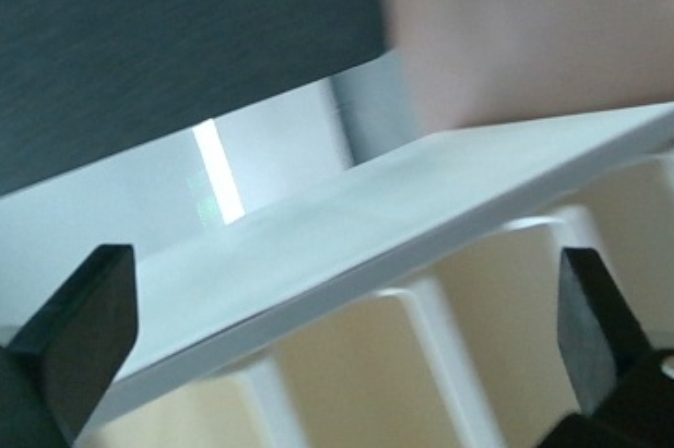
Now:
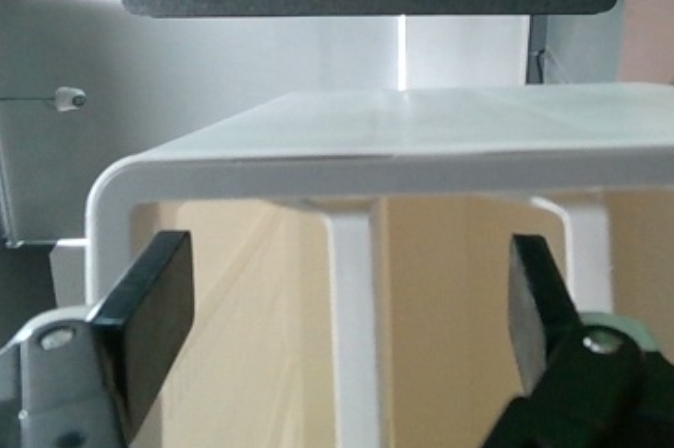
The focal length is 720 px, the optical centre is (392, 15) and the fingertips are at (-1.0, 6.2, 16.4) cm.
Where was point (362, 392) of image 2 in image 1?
out of view
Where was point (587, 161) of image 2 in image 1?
[411, 249]
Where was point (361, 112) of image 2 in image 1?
[222, 263]
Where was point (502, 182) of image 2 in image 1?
[357, 290]
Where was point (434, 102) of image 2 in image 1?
[275, 227]
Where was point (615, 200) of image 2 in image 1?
[440, 266]
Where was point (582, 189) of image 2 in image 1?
[415, 269]
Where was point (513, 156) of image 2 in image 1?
[357, 269]
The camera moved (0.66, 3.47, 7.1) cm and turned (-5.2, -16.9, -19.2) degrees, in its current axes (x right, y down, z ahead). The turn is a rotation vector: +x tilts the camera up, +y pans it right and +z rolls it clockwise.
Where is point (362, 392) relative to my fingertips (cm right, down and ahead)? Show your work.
Same point in image 1: out of view, so can't triangulate
Estimated depth: about 19.4 cm
Right of the camera = (x - centre x) * depth / focal length = (362 - 392) * 19.4 / 720 = -0.8 cm
Down from the camera = (y - centre y) * depth / focal length = (392 - 15) * 19.4 / 720 = 10.2 cm
Offset = (right, down, depth) - fingertips = (-0.8, 10.2, 19.4) - (-1.0, 6.2, 16.4) = (0.2, 4.0, 3.0) cm
Is that point where the fingertips would close? no
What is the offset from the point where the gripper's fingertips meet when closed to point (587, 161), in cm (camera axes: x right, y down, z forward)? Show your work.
Same point in image 1: (411, 249)
Lens distortion: small
Without the rotation = (411, 249) rotated by (5.2, 16.9, 19.2) degrees = (554, 215)
Disparity in y = 215 - 161 = 54 px
Pixels from centre = 215 - 15 = 200 px
Depth = (focal length * move down - pixels from centre * move ahead) / disparity = (720 * 3.47 - 200 * 7.1) / 54 = (2498.4 - 1420) / 54 = 1078.4 / 54 = 20.0 cm
Right of the camera = (x - centre x) * depth / focal length = (587 - 392) * 20.0 / 720 = 5.4 cm
Down from the camera = (y - centre y) * depth / focal length = (161 - 15) * 20.0 / 720 = 4.1 cm
Offset = (right, down, depth) - fingertips = (5.4, 4.1, 20.0) - (-1.0, 6.2, 16.4) = (6.4, -2.1, 3.6) cm
Is that point where the fingertips would close? no
